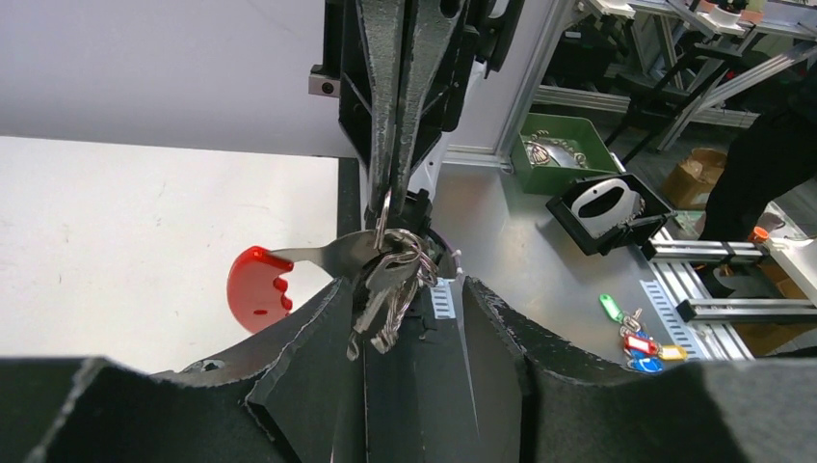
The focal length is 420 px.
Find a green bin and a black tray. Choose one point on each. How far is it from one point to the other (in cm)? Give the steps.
Green bin: at (545, 178), depth: about 78.8 cm
Black tray: at (634, 231), depth: about 70.8 cm
Gap in the image plane: about 16.2 cm
Depth gap = 78.8 - 70.8 = 8.0 cm
Straight-line distance = sqrt(gap in the image plane^2 + depth gap^2) = sqrt(16.2^2 + 8.0^2) = 18.1 cm
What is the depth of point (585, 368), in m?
0.070
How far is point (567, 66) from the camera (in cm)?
247.5
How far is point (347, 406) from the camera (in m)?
0.479
